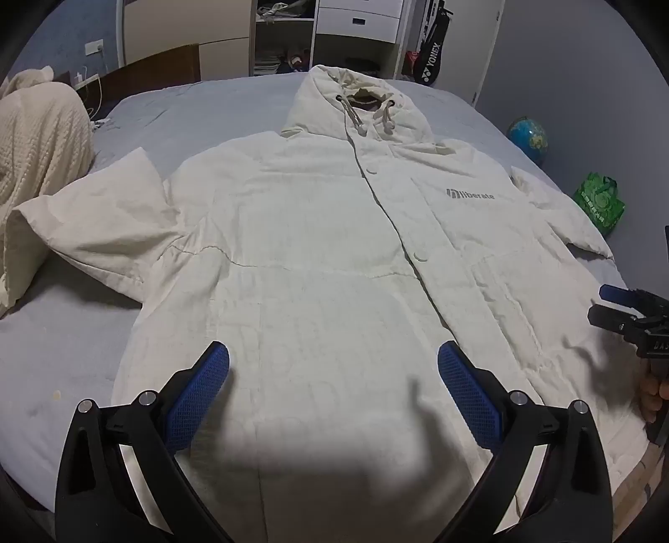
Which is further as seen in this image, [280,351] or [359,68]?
[359,68]

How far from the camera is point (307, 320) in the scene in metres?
0.17

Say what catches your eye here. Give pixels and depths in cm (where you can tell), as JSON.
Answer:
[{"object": "bed", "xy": [63, 343]}, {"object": "jacket", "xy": [326, 259], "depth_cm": 22.3}, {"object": "blanket", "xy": [38, 138]}, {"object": "globe", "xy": [528, 140], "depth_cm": 103.5}, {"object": "bag", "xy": [599, 201]}]

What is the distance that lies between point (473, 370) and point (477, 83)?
267.2 centimetres

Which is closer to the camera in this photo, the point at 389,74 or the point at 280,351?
the point at 280,351

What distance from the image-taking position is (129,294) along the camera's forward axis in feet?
0.56

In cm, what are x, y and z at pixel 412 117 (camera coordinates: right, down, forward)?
(13.8, -27.4, 37.4)

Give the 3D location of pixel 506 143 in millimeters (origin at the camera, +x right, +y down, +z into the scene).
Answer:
(556, -420, 607)

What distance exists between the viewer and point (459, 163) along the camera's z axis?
1.209 feet

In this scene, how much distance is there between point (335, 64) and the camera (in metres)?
1.47

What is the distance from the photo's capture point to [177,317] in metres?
0.15

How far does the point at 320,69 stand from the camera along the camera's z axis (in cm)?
37.6

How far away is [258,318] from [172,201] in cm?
18.6

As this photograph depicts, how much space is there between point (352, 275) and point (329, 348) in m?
0.07

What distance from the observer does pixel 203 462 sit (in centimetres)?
10.0

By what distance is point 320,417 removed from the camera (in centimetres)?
12.8

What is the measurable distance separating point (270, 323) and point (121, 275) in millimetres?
145

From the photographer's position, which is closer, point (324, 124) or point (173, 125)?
point (324, 124)
